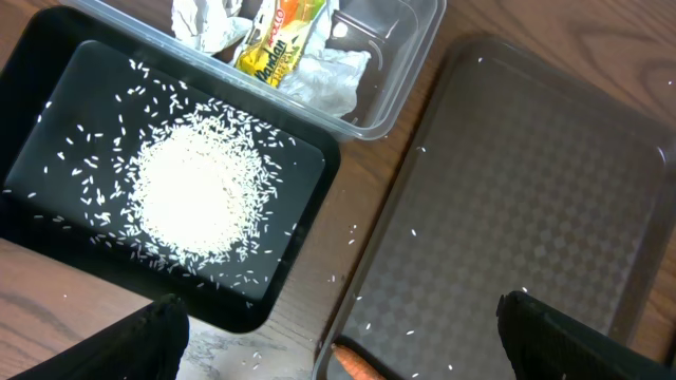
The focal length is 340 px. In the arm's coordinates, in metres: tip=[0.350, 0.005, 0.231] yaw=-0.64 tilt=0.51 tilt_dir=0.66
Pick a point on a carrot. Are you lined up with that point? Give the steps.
Carrot: pixel (355, 360)
Going straight down, the gripper lands at: (302, 234)
Offset right in the image ≈ 0.052 m
Offset up in the image ≈ -0.121 m
Image right, in the arm's axes = (cos(yaw), sin(yaw)) = (cos(-0.64), sin(-0.64)) = (0.802, -0.597)
Image up, in the arm's axes = (-sin(yaw), cos(yaw)) = (0.597, 0.802)
Move = offset right × image right + offset up × image up = 0.052 × (0.802, -0.597) + (-0.121) × (0.597, 0.802) = (-0.031, -0.128) m
Goal = tip + move = (0.350, 0.005) + (-0.031, -0.128) = (0.319, -0.123) m
Distance to move = √((-0.031)² + (-0.128)²) = 0.132 m
Lined up (within 0.02 m)? 0.132 ≥ 0.02, so no
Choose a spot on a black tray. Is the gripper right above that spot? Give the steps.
Black tray: pixel (533, 195)
Going straight down, the gripper lands at: (302, 234)
Offset right in the image ≈ 0.244 m
Offset up in the image ≈ 0.039 m
Image right, in the arm's axes = (cos(yaw), sin(yaw)) = (cos(-0.64), sin(-0.64)) = (0.802, -0.597)
Image up, in the arm's axes = (-sin(yaw), cos(yaw)) = (0.597, 0.802)
Move = offset right × image right + offset up × image up = 0.244 × (0.802, -0.597) + 0.039 × (0.597, 0.802) = (0.219, -0.114) m
Goal = tip + move = (0.350, 0.005) + (0.219, -0.114) = (0.569, -0.109) m
Distance to move = √(0.219² + (-0.114)²) = 0.247 m
Lined up (within 0.02 m)? 0.247 ≥ 0.02, so no
